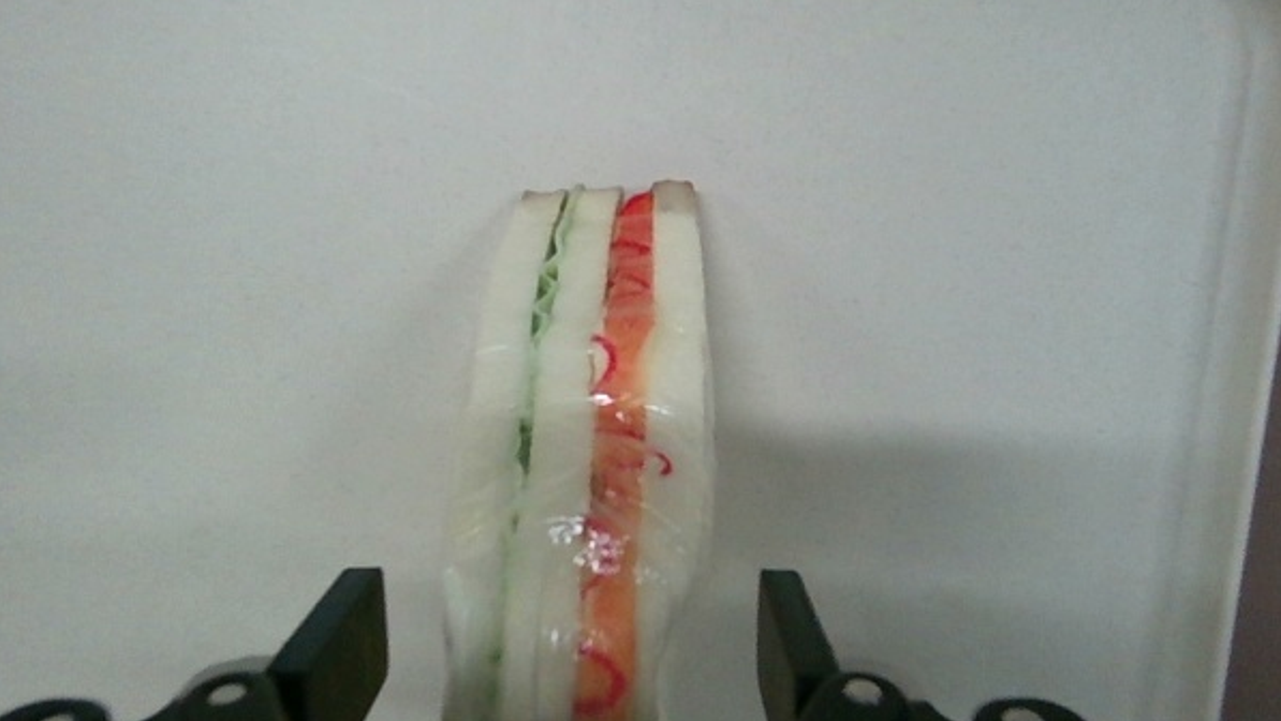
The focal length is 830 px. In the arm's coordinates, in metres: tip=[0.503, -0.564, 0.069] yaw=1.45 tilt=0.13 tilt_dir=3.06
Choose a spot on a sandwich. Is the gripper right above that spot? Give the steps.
Sandwich: pixel (580, 516)
Going straight down, the gripper lands at: (577, 597)
Gap right in the image: about 0.002 m
Gap up in the image: about 0.019 m
Image right, in the arm's axes = (cos(yaw), sin(yaw)) = (cos(1.45), sin(1.45)) = (0.121, 0.993)
Image up, in the arm's axes = (-sin(yaw), cos(yaw)) = (-0.993, 0.121)
Move = gap right * image right + gap up * image up = 0.002 * (0.121, 0.993) + 0.019 * (-0.993, 0.121) = (-0.019, 0.004) m
Target = tip + move = (0.503, -0.564) + (-0.019, 0.004) = (0.484, -0.560) m
Length of the move = sqrt((-0.019)^2 + 0.004^2) = 0.019 m
Lined up (within 0.02 m)? 0.019 < 0.02, so yes
